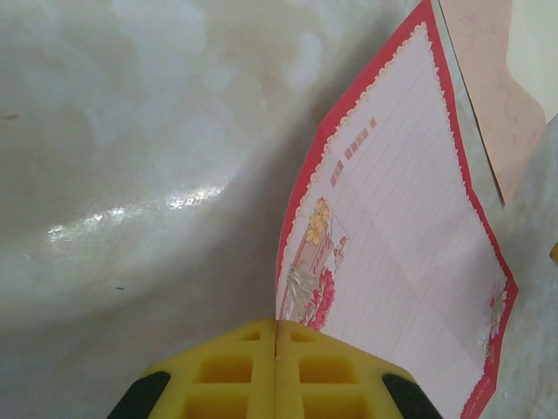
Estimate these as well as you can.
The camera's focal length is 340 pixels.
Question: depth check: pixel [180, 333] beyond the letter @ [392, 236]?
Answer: No.

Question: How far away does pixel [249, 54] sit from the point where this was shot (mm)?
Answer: The camera is 120 mm from pixel [249, 54].

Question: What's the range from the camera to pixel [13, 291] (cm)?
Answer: It's about 8.4 cm away.

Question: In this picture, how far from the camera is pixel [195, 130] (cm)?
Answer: The camera is 11.0 cm from pixel [195, 130].

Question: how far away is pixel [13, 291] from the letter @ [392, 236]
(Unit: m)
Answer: Close to 0.153 m.

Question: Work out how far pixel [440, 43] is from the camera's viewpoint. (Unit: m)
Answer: Depth: 0.188 m.

